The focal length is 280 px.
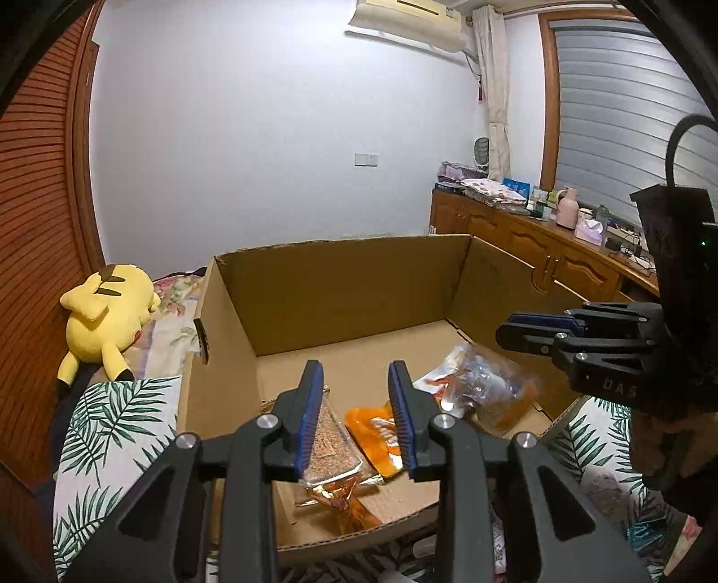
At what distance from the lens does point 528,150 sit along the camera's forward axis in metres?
1.47

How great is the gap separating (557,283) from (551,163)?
1.83 metres

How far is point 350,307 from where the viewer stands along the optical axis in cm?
30.5

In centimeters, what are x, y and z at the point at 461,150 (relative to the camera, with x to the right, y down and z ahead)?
(86.5, -123.7, 194.9)

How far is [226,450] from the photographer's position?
0.07 m

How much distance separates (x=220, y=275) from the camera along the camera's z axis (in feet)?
0.76

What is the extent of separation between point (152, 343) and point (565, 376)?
2.939ft

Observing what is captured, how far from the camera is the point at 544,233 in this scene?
1.19 meters

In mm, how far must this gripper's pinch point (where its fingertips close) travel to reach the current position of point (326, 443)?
99

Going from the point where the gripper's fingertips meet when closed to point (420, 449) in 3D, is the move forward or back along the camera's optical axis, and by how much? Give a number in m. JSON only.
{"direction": "back", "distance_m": 0.062}

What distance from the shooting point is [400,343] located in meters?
0.33

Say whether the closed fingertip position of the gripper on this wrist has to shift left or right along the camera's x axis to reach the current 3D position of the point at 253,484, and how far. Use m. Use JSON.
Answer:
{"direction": "left", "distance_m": 0.025}

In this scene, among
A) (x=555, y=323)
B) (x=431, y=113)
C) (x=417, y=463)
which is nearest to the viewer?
(x=417, y=463)

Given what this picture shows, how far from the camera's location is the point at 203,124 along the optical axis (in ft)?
4.08

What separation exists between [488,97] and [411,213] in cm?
116.6

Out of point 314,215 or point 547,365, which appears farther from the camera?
point 314,215

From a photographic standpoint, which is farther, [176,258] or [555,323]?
[176,258]

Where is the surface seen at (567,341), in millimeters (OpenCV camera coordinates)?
(117, 24, 119)

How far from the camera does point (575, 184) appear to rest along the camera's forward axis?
1268 mm

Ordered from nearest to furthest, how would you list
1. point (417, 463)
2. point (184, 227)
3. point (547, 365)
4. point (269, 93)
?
point (417, 463), point (547, 365), point (269, 93), point (184, 227)

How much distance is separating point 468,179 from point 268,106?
1411 millimetres

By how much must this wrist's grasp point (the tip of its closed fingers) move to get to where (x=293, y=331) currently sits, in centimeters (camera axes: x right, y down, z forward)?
(-6.9, 0.1, 16.1)

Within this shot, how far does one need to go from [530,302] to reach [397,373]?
22.3 cm

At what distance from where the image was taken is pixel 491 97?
56.64 inches

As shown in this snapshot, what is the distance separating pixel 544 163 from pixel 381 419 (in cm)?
200.0

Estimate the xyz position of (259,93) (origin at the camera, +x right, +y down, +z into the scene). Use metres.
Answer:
(-0.605, -1.263, 1.280)
